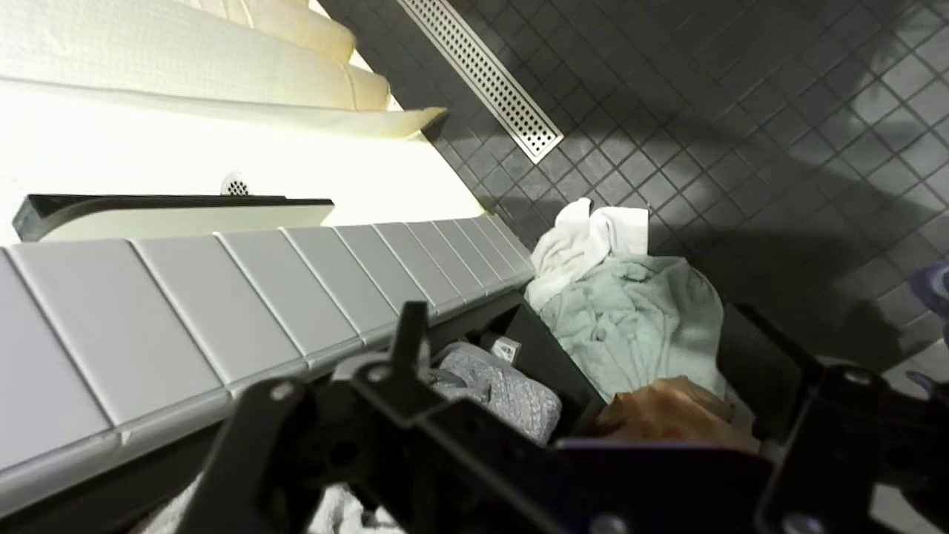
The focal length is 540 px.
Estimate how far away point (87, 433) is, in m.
0.28
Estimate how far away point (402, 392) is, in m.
0.11
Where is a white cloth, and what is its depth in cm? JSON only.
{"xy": [586, 241], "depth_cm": 98.5}
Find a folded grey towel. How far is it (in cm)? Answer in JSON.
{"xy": [511, 389], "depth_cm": 61.7}
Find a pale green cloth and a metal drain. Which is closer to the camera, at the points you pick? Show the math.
Pale green cloth: pixel (630, 320), depth ≈ 92.2 cm
Metal drain: pixel (482, 74), depth ≈ 104.9 cm
Comparison: 92.2 < 104.9
Answer: pale green cloth
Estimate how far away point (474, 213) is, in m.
1.07
